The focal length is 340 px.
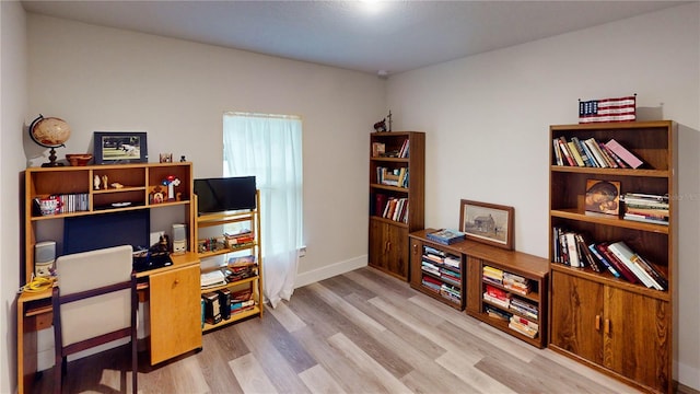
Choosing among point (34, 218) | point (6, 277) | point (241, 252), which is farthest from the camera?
point (241, 252)

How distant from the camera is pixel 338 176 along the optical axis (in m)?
4.18

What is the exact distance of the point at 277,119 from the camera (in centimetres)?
354

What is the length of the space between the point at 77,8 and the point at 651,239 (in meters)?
4.24

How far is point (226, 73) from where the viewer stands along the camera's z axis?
3.23 m

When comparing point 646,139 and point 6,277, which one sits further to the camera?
point 646,139

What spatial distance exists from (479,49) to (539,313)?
2420mm

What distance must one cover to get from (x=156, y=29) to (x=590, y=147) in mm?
3410

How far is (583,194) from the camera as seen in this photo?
2.74 meters

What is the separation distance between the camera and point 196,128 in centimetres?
309

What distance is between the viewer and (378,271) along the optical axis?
4363 mm

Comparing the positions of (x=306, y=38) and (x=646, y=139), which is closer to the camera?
(x=646, y=139)

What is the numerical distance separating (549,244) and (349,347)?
1782 mm

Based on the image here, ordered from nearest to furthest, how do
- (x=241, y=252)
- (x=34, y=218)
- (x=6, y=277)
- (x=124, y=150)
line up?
(x=6, y=277) < (x=34, y=218) < (x=124, y=150) < (x=241, y=252)

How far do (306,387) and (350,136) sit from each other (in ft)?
9.28

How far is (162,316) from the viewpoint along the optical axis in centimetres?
247

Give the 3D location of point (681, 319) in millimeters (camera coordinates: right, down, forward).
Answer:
(2276, 836, 2340)

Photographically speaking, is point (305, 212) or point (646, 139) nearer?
point (646, 139)

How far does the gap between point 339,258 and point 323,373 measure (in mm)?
1916

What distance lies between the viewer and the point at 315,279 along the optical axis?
4055mm

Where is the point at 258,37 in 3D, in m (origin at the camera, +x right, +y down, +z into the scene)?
(-0.78, -1.35, 2.90)

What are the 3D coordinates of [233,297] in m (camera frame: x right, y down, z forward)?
(-1.10, 0.95, 3.22)

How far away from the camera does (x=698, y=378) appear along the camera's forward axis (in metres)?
2.28
